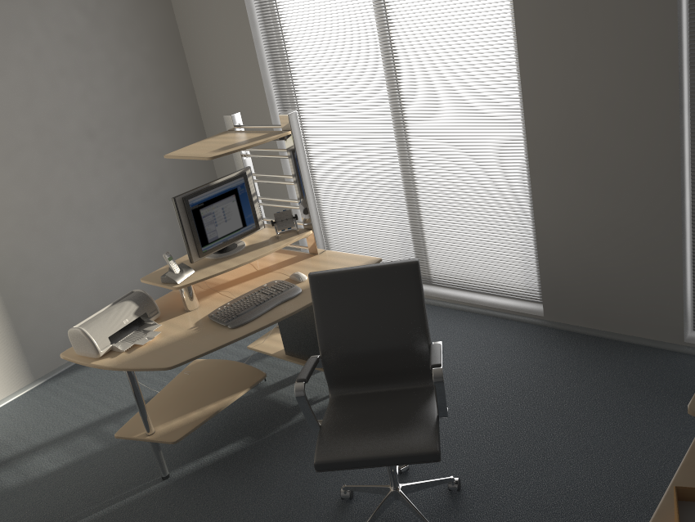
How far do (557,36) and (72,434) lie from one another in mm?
3514

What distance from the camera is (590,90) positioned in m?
3.67

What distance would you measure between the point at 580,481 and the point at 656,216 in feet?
4.65

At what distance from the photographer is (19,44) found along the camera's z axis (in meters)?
4.58

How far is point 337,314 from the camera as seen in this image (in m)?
3.15

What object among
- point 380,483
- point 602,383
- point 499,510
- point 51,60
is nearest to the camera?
point 499,510

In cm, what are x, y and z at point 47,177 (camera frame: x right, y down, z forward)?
(-202, -57, 484)

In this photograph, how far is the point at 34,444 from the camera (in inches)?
168

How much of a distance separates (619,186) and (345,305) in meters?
1.67

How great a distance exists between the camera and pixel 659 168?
11.9ft

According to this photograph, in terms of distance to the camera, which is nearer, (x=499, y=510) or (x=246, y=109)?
(x=499, y=510)

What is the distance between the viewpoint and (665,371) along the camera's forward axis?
3.82m

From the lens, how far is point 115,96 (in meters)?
5.14

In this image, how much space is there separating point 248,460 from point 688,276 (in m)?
2.50

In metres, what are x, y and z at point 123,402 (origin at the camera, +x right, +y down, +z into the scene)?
(-1.40, 0.88, 4.53)

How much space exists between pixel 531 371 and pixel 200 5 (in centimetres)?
344

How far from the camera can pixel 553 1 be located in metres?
3.60

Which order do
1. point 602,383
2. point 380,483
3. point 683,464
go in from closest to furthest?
point 683,464, point 380,483, point 602,383

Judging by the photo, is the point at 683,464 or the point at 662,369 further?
the point at 662,369

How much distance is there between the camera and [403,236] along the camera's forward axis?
197 inches

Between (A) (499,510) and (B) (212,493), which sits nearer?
(A) (499,510)

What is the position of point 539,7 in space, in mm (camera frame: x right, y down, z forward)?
(970, -1281, 3659)

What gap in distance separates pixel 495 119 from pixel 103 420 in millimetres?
2932
